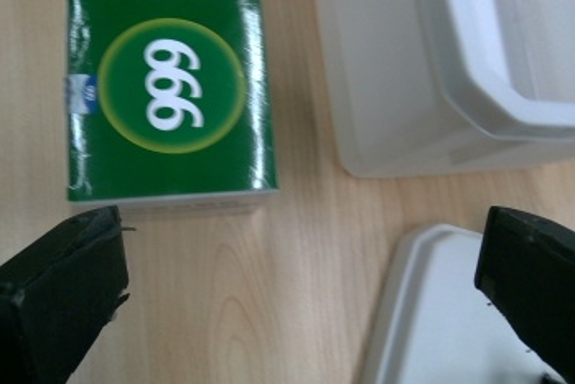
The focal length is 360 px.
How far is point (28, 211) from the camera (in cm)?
19.0
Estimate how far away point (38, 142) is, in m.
0.197
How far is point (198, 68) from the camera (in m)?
0.138
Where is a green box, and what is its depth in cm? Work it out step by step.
Position in the image: (170, 145)
Opposite edges: (68, 103), (269, 103)
Span in pixels = 269 - 68 = 201 px
Physical span ≈ 7.5 cm
Distance from the camera = focal length × physical span / span in pixels = 360 × 7.5 / 201 = 13.4 cm
